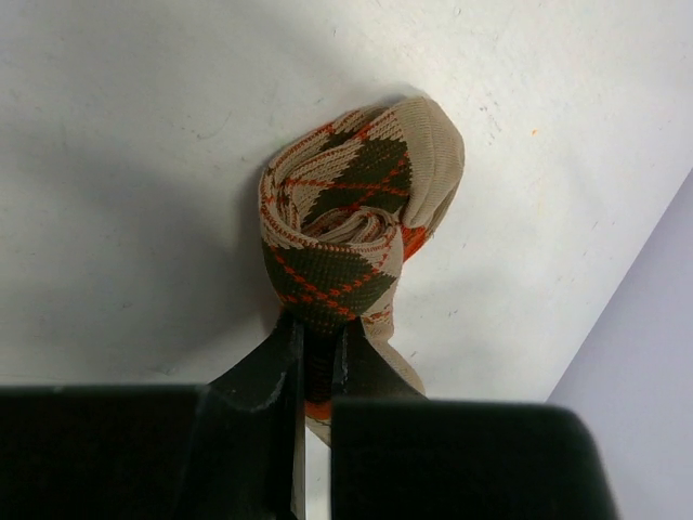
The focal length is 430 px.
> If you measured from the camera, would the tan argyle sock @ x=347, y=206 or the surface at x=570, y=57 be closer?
Going with the tan argyle sock @ x=347, y=206.
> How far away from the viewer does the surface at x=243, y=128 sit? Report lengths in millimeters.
Roughly 128 millimeters.
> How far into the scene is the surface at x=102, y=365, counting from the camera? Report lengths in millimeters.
133 millimeters, roughly.
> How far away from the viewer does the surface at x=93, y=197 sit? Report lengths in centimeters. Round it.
About 11 centimeters.
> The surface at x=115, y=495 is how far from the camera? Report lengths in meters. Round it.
It's about 0.03 meters away.
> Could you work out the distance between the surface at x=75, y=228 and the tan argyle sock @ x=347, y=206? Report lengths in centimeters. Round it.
About 8 centimeters.
